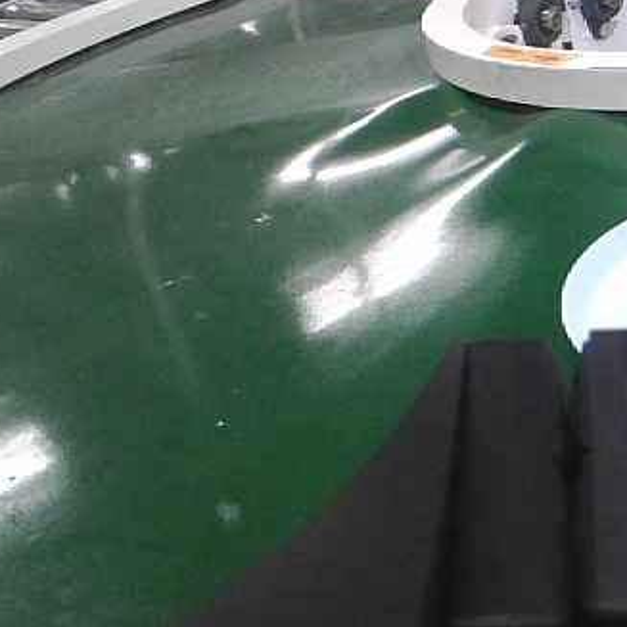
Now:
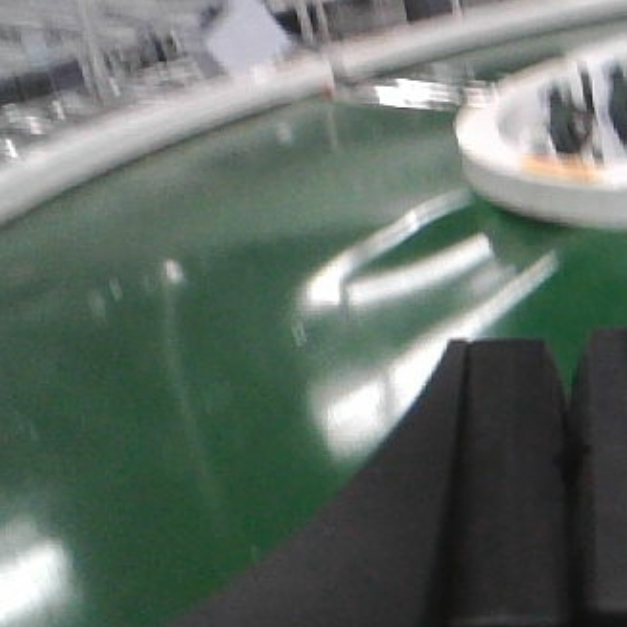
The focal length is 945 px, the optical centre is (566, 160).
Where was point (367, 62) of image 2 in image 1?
out of view
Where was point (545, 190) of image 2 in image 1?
[513, 77]
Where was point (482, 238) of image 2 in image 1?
[448, 123]
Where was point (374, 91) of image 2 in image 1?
out of view
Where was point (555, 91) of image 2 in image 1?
out of view
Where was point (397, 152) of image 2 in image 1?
[364, 43]
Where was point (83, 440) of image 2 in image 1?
[51, 320]
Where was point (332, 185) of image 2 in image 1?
[298, 75]
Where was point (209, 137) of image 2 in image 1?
[171, 31]
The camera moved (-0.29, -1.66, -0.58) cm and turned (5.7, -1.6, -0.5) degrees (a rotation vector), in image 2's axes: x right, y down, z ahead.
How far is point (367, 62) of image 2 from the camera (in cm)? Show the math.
In image 1: out of view, so can't triangulate
Depth ≈ 148.3 cm
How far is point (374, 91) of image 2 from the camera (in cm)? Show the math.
In image 1: out of view, so can't triangulate
Depth ≈ 134.8 cm
